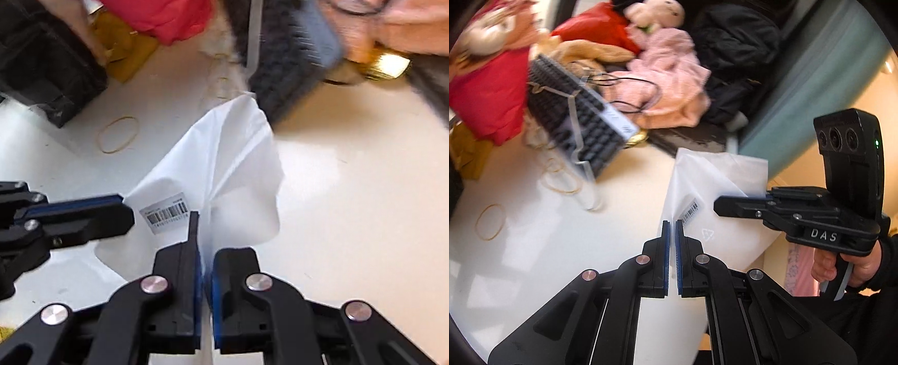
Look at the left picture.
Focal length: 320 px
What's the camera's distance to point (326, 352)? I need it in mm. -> 73mm.
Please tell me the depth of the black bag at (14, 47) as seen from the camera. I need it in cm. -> 35.6cm.
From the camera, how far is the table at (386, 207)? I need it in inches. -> 9.8in.
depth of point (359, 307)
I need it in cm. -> 7.2cm.
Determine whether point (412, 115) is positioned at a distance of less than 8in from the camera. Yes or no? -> No.
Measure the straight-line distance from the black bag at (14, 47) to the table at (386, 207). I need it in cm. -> 51.0cm.
